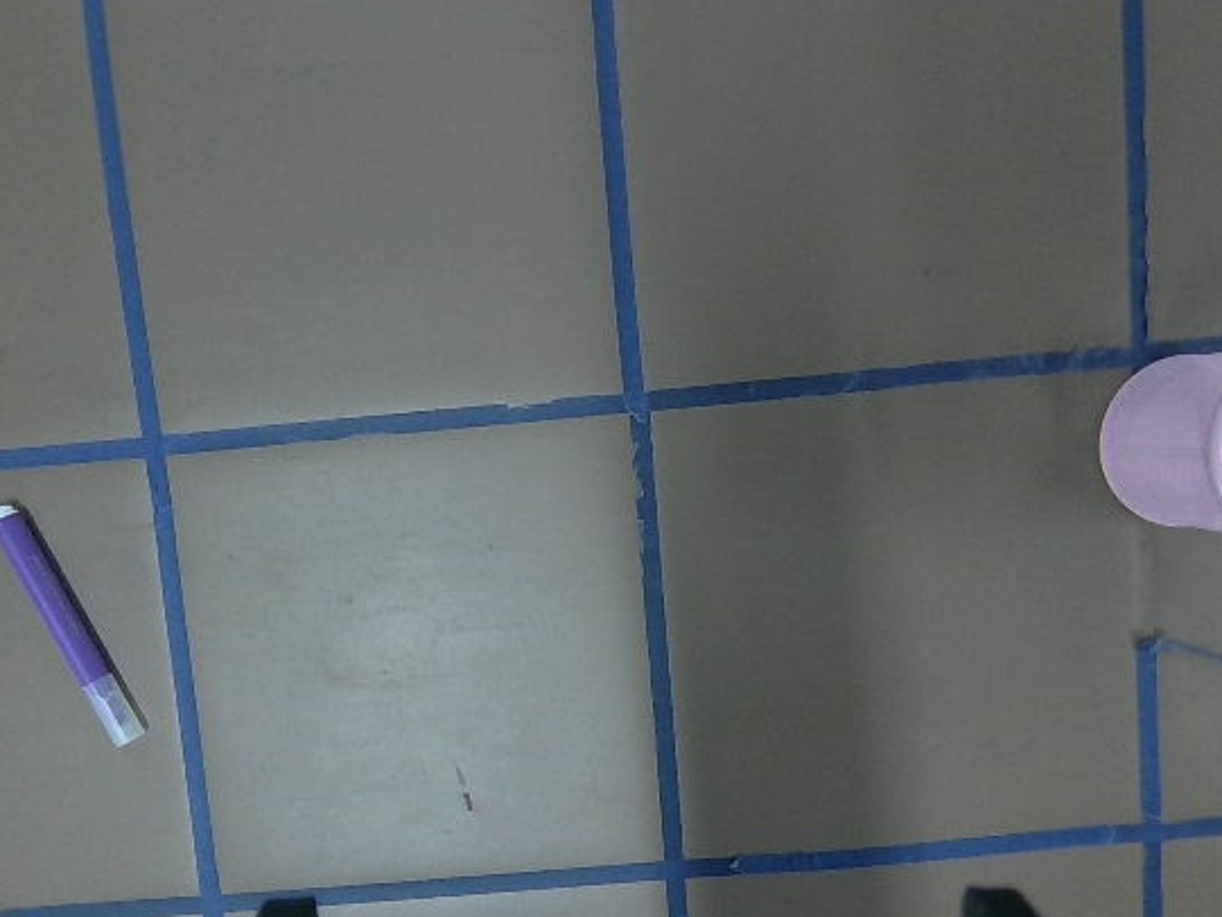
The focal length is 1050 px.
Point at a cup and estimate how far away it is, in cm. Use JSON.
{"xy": [1193, 446], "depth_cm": 42.1}
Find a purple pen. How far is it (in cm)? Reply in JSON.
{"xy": [64, 624], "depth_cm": 52.6}
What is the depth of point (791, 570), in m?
0.518
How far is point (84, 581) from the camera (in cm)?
53.0
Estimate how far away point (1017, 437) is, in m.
0.507
